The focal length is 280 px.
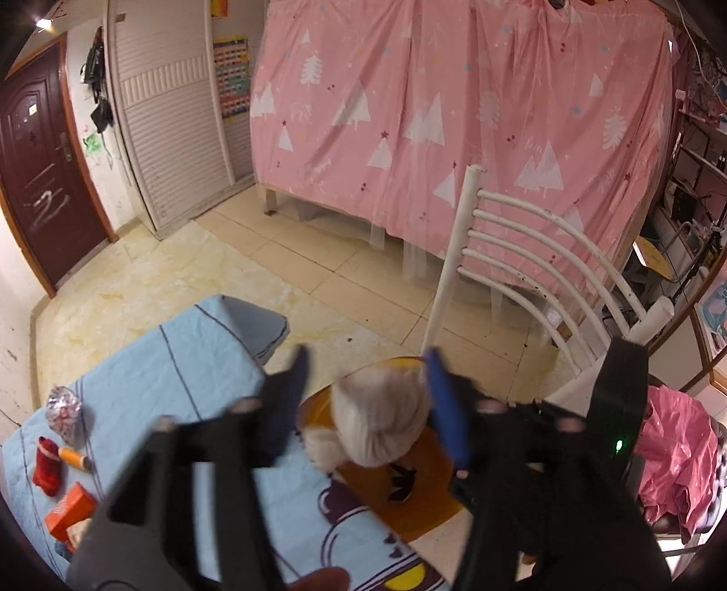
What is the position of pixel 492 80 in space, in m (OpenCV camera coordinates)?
(0.476, -0.787, 0.772)

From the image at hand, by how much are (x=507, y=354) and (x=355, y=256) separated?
92.7 cm

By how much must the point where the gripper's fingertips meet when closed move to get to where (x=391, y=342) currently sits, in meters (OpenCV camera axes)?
(0.102, 0.196, 1.024)

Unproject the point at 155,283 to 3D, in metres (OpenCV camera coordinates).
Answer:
(-1.297, -0.020, 1.349)

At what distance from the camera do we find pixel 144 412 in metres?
0.194

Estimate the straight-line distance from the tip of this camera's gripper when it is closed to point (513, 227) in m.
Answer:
0.342

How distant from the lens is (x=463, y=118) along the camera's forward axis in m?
0.876

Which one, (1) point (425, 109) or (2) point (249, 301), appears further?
(2) point (249, 301)

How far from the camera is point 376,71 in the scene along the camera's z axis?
0.952 m

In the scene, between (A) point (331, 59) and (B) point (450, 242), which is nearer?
(B) point (450, 242)

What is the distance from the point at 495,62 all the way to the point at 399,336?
1.202 m

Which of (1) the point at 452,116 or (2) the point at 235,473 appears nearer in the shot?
(2) the point at 235,473

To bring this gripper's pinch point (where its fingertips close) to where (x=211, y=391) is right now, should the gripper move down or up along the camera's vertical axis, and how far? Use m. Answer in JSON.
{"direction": "down", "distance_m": 0.064}

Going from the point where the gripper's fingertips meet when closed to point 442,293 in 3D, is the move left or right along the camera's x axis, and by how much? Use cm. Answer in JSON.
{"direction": "right", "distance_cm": 14.0}

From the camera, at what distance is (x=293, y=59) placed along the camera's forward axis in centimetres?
105.3

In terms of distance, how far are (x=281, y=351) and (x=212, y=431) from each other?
1.114 meters

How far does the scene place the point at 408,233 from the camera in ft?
4.016

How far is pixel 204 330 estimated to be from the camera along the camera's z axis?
0.886ft

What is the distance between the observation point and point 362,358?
109.9 centimetres

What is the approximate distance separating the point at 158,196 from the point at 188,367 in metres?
1.945

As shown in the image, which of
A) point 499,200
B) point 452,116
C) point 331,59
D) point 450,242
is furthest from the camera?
point 331,59

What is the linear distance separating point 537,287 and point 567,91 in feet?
2.941

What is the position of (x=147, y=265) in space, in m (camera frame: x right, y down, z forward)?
(-1.487, -0.145, 1.462)

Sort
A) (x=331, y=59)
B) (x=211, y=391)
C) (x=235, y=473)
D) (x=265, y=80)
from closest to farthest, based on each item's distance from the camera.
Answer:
1. (x=235, y=473)
2. (x=211, y=391)
3. (x=331, y=59)
4. (x=265, y=80)

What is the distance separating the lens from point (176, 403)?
0.685ft

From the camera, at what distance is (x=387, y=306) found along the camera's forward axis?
1288 mm

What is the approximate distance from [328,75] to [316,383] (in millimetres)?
1372
